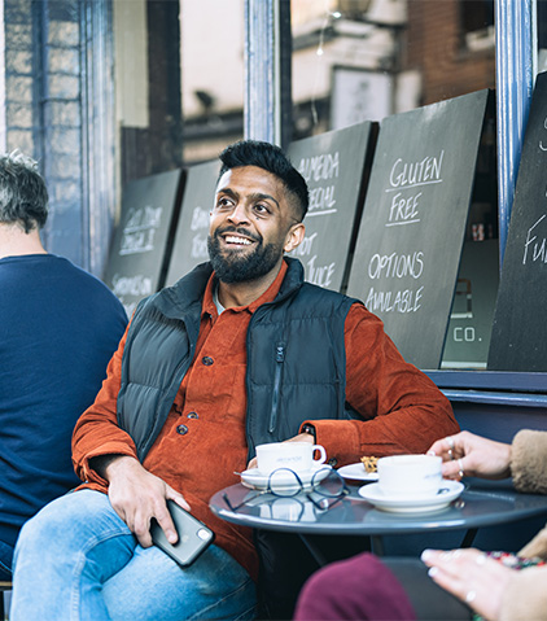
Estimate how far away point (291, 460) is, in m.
1.934
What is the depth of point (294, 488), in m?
1.912
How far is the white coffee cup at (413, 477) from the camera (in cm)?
170.6
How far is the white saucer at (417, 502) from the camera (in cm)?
168.4
